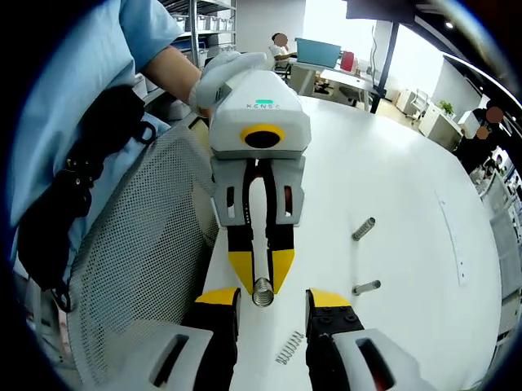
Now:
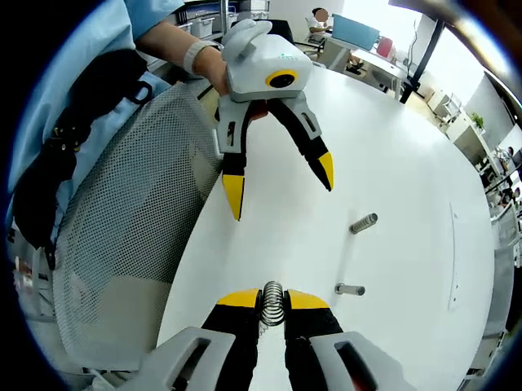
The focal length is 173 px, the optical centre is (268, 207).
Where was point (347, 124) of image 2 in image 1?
[329, 145]
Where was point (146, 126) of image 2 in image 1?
[153, 166]
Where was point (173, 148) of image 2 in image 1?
[179, 187]
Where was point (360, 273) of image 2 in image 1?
[370, 272]
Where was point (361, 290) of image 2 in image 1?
[377, 283]
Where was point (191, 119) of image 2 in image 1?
[193, 158]
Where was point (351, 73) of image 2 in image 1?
[320, 94]
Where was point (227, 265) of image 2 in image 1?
hidden
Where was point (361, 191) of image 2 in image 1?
[354, 202]
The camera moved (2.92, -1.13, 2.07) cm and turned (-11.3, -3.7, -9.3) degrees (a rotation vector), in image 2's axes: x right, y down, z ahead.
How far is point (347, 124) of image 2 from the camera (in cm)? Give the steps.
Match in image 1: (329, 145)
Lens distortion: too large to triangulate
Depth ≈ 34.4 cm
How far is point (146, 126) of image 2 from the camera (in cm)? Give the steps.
Match in image 1: (153, 166)
Lens distortion: too large to triangulate
Depth ≈ 17.1 cm
